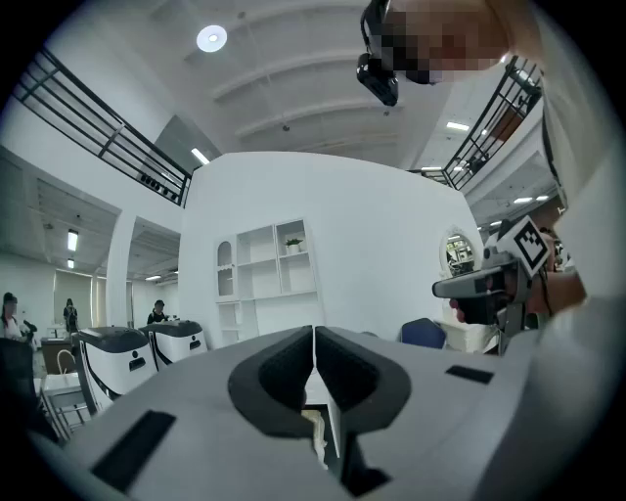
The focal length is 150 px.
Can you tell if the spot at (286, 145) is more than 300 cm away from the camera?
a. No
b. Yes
b.
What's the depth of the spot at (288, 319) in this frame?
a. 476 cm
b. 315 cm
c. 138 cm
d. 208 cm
c.
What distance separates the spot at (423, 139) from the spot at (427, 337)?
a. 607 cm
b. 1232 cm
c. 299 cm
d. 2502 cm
a.
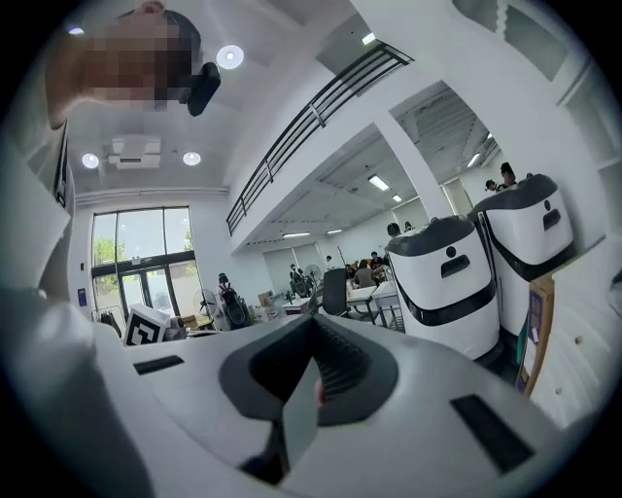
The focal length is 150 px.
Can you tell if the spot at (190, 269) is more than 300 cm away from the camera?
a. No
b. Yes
b.
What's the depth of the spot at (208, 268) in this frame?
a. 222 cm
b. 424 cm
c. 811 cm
b.
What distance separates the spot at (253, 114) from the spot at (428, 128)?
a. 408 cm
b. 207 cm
a.
